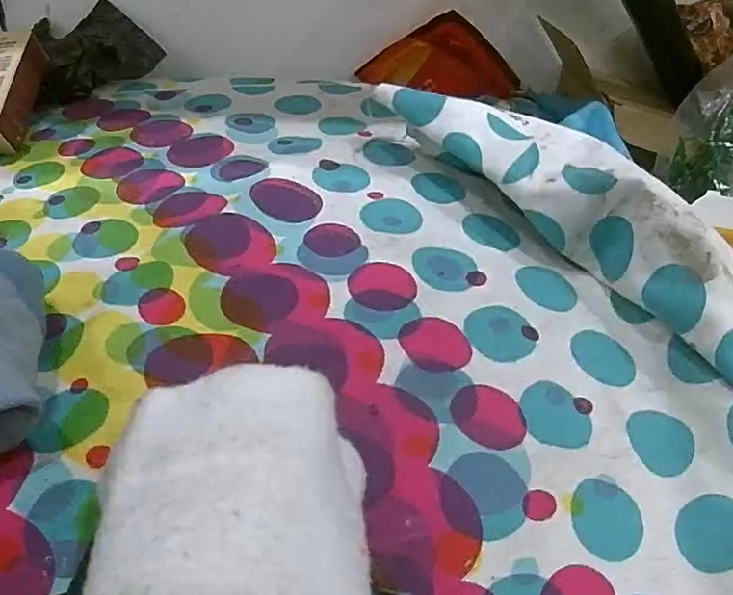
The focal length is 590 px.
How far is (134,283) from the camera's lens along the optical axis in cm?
18.4

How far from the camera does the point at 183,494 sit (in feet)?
0.252

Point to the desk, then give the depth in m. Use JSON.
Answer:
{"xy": [567, 457], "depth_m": 0.155}

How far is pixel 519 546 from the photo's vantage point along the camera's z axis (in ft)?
0.435

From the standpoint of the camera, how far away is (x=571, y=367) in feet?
0.597

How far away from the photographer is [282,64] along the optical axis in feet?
1.090

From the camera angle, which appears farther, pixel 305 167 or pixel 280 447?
pixel 305 167

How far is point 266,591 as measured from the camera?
67 millimetres

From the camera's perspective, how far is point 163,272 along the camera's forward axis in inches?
7.43

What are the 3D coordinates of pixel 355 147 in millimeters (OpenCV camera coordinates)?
(-3, -70, 271)

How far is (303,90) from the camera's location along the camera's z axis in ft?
1.043

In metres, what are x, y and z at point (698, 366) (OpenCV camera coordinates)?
(0.111, 0.017, 0.173)

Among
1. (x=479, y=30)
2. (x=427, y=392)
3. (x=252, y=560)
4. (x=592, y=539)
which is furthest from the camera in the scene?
(x=479, y=30)

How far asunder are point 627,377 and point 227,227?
0.489 ft

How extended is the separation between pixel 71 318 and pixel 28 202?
0.083 meters

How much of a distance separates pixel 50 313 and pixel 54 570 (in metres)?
0.090

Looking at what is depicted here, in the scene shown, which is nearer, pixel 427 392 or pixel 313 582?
pixel 313 582

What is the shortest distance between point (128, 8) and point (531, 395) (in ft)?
0.971
